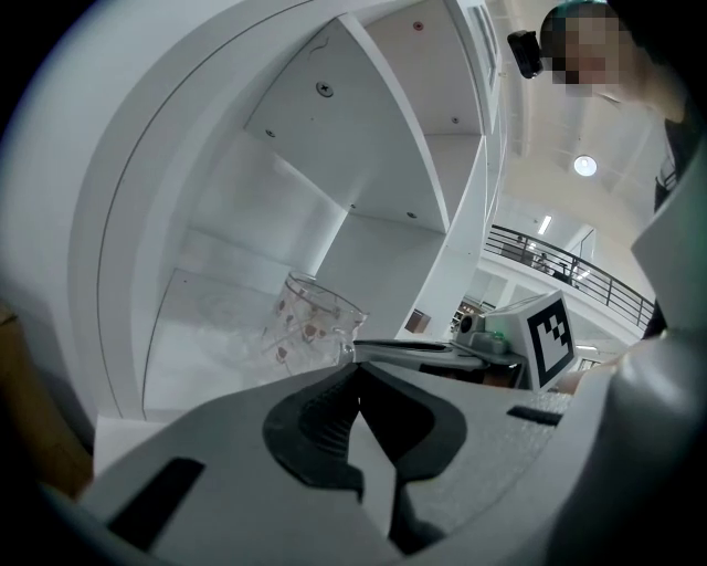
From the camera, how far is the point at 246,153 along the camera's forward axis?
0.198 m

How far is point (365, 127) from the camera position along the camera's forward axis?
0.111m

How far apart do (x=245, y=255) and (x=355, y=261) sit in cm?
19.9

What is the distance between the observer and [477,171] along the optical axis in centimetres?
31.9

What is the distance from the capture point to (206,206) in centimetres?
19.1

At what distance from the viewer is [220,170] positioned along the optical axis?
183 mm

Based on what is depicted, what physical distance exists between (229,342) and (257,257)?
176 mm

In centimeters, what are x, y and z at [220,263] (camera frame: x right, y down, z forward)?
(-22.4, -3.0, 23.2)

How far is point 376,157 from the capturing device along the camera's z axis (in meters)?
0.145

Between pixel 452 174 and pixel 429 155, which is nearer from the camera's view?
pixel 429 155

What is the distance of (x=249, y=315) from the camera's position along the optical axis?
20.9 cm

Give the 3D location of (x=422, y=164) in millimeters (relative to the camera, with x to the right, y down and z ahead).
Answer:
(59, -105, 124)

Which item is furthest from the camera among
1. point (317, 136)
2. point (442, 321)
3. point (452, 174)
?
point (442, 321)

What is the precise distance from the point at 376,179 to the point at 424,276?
0.483ft

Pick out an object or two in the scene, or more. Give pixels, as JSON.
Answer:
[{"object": "lamp", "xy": [586, 166]}]

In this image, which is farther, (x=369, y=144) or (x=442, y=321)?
(x=442, y=321)

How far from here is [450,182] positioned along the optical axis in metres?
0.238

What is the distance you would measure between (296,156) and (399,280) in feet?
0.800
